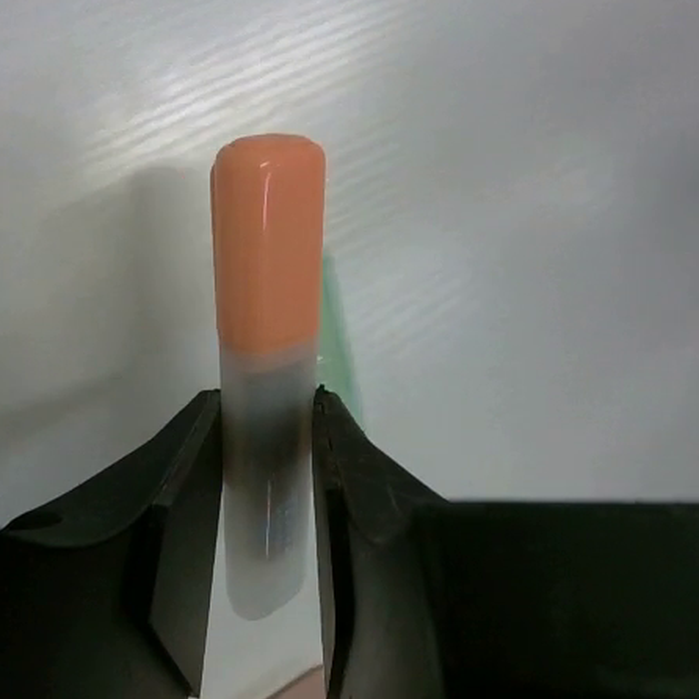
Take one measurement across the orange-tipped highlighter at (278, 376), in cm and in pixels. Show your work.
Physical span ~ 2.0 cm
Edges: (221, 375), (314, 378)
Span in the image = sqrt((314 - 221)**2 + (378 - 375)**2) = 93 px
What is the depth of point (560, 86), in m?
0.206
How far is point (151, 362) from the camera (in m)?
0.177
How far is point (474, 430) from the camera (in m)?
0.228
